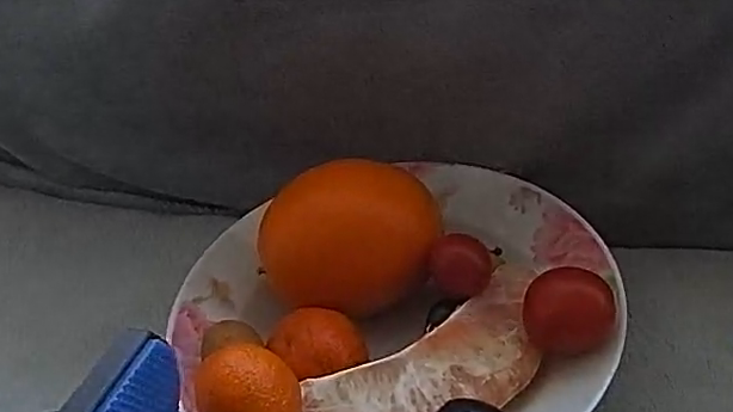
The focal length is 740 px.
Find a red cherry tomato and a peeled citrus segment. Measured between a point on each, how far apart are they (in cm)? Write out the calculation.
Red cherry tomato: pixel (567, 303), depth ≈ 24.9 cm
Peeled citrus segment: pixel (368, 411), depth ≈ 23.3 cm
Difference in the image plane ≈ 7.6 cm
Depth difference = 24.9 − 23.3 = 1.6 cm
Distance = √(difference in the image plane² + depth difference²) = √(7.6² + 1.6²) = 7.8 cm
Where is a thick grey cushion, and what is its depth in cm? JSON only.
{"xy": [726, 28], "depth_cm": 26.6}
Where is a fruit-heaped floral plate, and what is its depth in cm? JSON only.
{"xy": [515, 216], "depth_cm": 32.4}
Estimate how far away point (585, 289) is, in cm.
25.0
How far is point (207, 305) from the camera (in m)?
0.29
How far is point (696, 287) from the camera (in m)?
0.31
